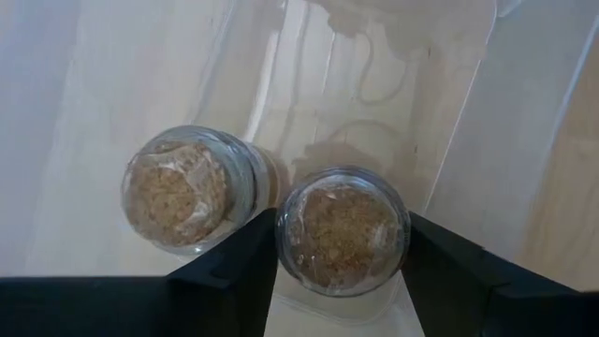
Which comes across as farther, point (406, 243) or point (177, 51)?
point (177, 51)

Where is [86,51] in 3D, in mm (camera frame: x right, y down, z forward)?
(-107, -59, 148)

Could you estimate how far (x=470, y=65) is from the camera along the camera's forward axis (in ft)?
0.446

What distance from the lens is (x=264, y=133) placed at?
0.142 m

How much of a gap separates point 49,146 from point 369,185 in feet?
0.524

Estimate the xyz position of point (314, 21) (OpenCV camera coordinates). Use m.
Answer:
(0.006, -0.070, 0.141)

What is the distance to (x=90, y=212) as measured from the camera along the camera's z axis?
0.485ft

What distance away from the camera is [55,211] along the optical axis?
0.149 m

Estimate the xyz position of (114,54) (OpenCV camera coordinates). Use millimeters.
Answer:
(-92, -58, 147)

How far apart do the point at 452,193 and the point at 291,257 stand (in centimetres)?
8.9

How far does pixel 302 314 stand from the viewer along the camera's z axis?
0.141 metres

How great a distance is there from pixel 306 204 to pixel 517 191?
108 mm

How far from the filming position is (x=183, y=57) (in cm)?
14.5

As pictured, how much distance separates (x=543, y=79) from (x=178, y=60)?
0.553 ft

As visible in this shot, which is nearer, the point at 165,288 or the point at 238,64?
the point at 165,288

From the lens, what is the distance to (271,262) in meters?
0.088

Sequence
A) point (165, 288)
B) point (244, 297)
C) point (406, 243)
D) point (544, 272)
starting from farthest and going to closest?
point (544, 272) → point (406, 243) → point (244, 297) → point (165, 288)

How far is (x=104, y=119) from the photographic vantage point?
0.148 meters

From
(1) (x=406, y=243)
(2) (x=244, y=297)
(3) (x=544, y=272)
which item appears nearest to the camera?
(2) (x=244, y=297)

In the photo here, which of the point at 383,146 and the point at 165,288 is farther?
the point at 383,146

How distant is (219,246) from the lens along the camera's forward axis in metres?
0.075

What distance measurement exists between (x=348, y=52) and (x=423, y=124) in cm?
4.7

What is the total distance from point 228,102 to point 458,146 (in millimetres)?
108
